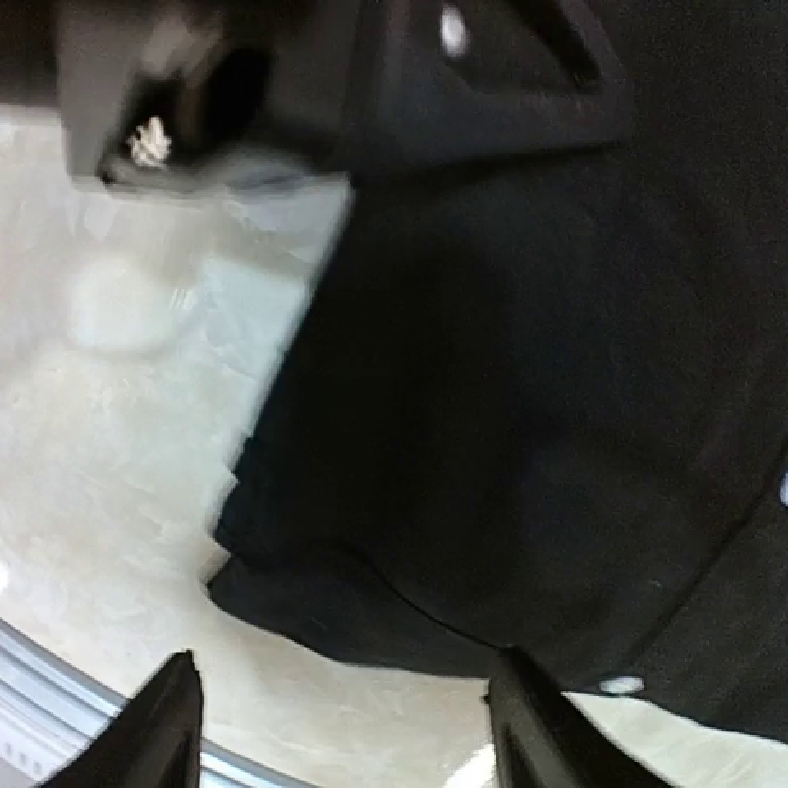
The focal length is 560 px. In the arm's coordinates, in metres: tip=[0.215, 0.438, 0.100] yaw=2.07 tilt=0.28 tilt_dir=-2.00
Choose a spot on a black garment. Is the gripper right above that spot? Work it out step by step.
Black garment: pixel (531, 373)
Spot straight below the gripper: (383, 526)
Gap right in the image ≈ 0.039 m
Gap up in the image ≈ 0.046 m
Image right, in the arm's axes = (cos(yaw), sin(yaw)) = (cos(2.07), sin(2.07)) = (-0.479, 0.878)
Image up, in the arm's axes = (-sin(yaw), cos(yaw)) = (-0.878, -0.479)
Move = gap right × image right + gap up × image up = 0.039 × (-0.479, 0.878) + 0.046 × (-0.878, -0.479) = (-0.059, 0.012) m
Goal = tip + move = (0.215, 0.438) + (-0.059, 0.012) = (0.156, 0.450) m
Distance to move = √((-0.059)² + 0.012²) = 0.060 m
Lined up (within 0.02 m)? 0.060 ≥ 0.02, so no
